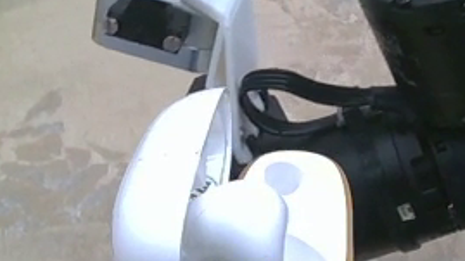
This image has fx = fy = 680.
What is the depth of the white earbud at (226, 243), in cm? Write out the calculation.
Actual size ≈ 1.5 cm
Opposite edges: (183, 241), (285, 248)
Size in the image = √((285 − 183)² + (248 − 241)²) = 102 px
Depth = focal length × actual size ÷ size in the image = 680 × 1.5 ÷ 102 = 10.0 cm
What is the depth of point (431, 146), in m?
0.22
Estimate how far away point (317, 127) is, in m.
0.25
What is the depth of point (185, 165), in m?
0.10
